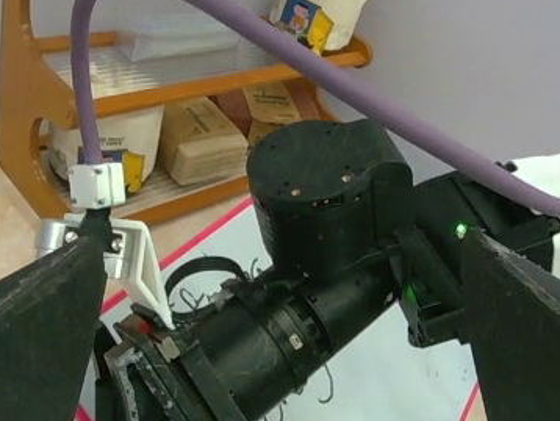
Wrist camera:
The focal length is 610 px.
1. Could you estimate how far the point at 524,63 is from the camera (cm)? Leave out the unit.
83.3
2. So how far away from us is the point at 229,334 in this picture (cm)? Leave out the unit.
28.8
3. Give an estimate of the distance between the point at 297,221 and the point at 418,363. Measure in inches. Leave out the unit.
14.7
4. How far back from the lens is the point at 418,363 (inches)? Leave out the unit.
23.2
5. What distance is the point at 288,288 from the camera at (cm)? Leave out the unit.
30.1
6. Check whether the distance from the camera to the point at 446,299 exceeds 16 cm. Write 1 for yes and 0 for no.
1
